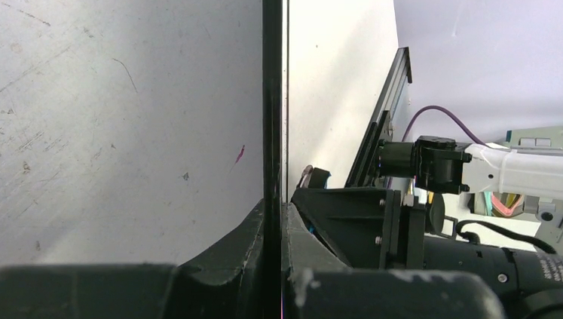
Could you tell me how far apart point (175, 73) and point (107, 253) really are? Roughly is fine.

0.11 m

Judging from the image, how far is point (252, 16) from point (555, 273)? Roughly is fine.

0.28 m

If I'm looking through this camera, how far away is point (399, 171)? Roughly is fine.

0.54 m

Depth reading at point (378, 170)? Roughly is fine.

0.55 m

